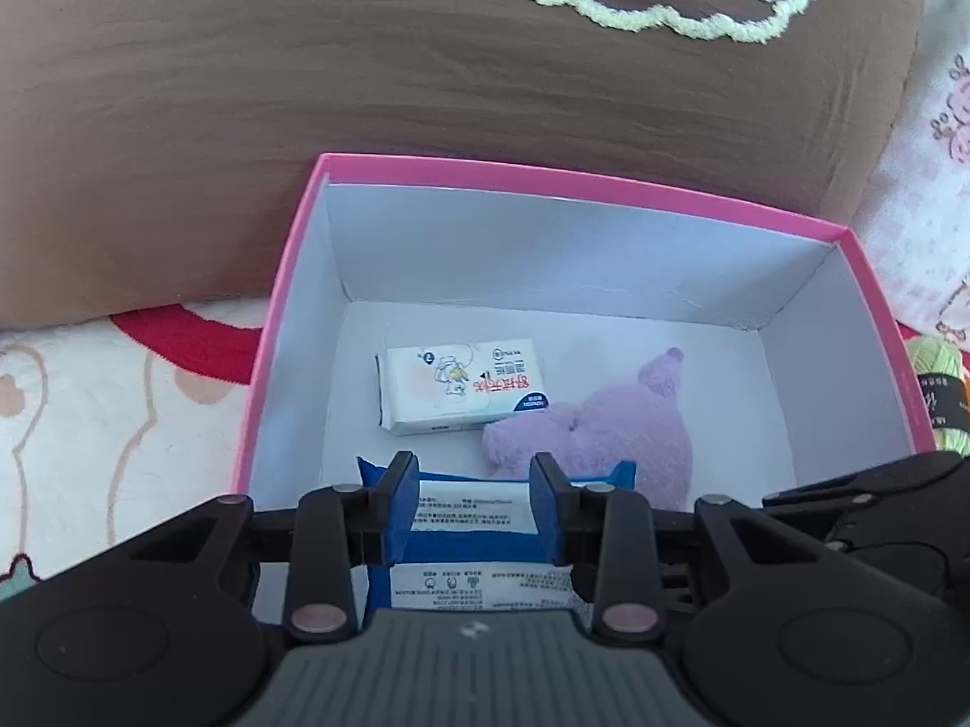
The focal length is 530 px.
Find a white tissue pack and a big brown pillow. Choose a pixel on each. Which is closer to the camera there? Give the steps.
White tissue pack: at (460, 390), depth ≈ 25.8 cm
Big brown pillow: at (254, 81), depth ≈ 20.2 cm
Depths: 20.2 < 25.8
Closer: big brown pillow
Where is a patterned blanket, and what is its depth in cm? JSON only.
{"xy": [41, 415], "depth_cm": 23.3}
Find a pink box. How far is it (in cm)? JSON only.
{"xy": [537, 177], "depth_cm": 22.4}
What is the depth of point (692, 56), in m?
0.204
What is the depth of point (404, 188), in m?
0.228
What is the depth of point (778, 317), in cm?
30.5
